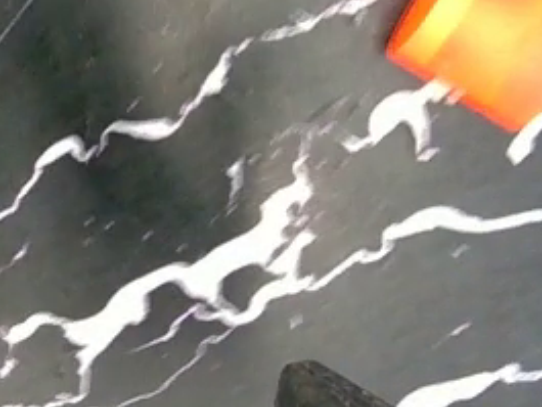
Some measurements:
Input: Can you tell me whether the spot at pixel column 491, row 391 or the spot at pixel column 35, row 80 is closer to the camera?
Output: The spot at pixel column 35, row 80.
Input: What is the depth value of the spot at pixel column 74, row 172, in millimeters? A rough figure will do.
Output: Estimated at 188 mm.
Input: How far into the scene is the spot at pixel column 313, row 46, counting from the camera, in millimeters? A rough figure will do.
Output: Roughly 192 mm from the viewpoint.
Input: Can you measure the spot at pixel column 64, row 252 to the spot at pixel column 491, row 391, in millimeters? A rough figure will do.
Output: They're about 105 mm apart.
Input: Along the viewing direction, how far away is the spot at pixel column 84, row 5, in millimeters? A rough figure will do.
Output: The depth is 180 mm.
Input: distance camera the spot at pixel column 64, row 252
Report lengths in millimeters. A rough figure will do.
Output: 192 mm or so.
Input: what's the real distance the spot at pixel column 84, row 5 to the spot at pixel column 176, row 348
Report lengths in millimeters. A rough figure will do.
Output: I get 79 mm.
